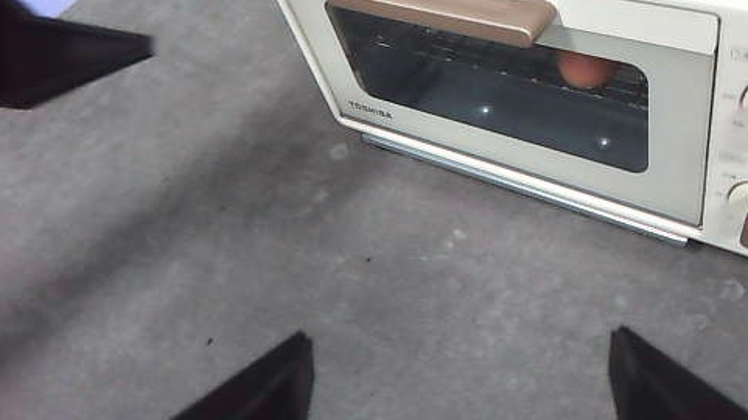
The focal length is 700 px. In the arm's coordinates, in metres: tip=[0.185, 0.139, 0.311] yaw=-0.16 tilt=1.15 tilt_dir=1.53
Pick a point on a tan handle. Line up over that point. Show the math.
Tan handle: pixel (461, 11)
Going straight down, the gripper lands: below the image
Gap right in the image ≈ -0.021 m
Gap up in the image ≈ 0.249 m
Image right, in the arm's axes = (cos(yaw), sin(yaw)) = (cos(-0.16), sin(-0.16)) = (0.987, -0.159)
Image up, in the arm's axes = (-sin(yaw), cos(yaw)) = (0.159, 0.987)
Move = gap right × image right + gap up × image up = -0.021 × (0.987, -0.159) + 0.249 × (0.159, 0.987) = (0.019, 0.249) m
Goal = tip + move = (0.185, 0.139) + (0.019, 0.249) = (0.204, 0.388) m
Length of the move = √(0.019² + 0.249²) = 0.250 m
Lined up before moving (within 0.02 m)? 0.250 ≥ 0.02, so no
